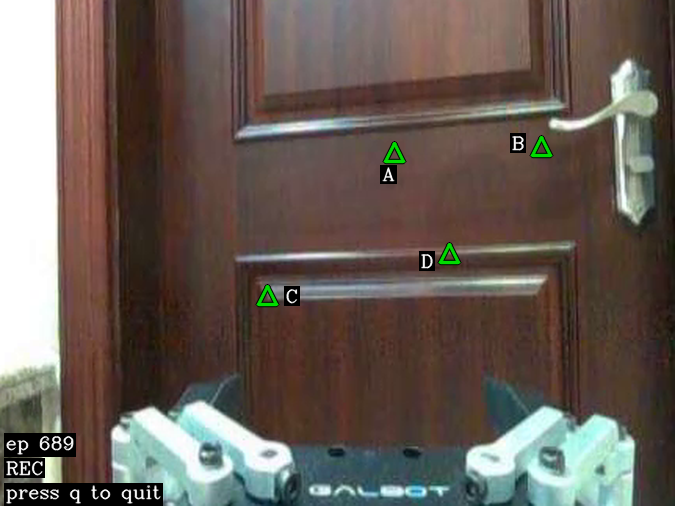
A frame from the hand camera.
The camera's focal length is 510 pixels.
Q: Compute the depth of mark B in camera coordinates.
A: roughly 0.636 m
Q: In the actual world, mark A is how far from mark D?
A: roughly 0.123 m
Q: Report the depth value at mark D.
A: roughly 0.660 m
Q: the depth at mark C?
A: roughly 0.708 m
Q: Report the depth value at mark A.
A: roughly 0.673 m
